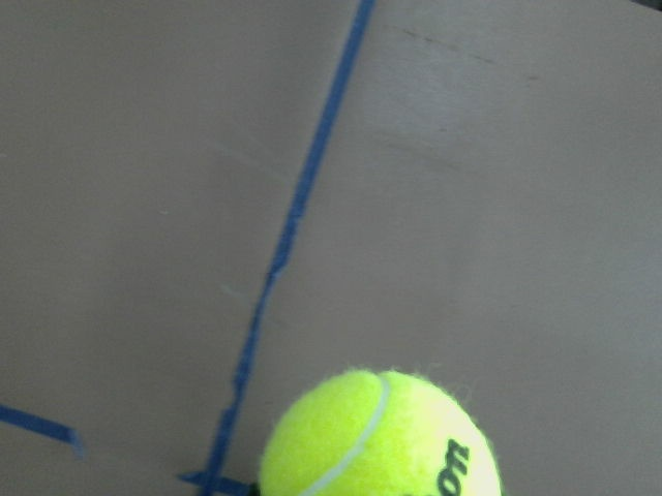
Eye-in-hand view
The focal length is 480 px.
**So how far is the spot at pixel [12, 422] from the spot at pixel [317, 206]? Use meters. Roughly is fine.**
0.24 meters

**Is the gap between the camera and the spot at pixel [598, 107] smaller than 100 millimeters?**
nope

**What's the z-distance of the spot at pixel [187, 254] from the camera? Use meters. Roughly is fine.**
0.31 meters

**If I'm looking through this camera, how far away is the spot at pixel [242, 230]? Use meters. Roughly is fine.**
0.32 meters

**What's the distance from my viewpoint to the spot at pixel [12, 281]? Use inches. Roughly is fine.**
12 inches

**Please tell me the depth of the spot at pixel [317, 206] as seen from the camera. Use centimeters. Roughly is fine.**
32 centimeters

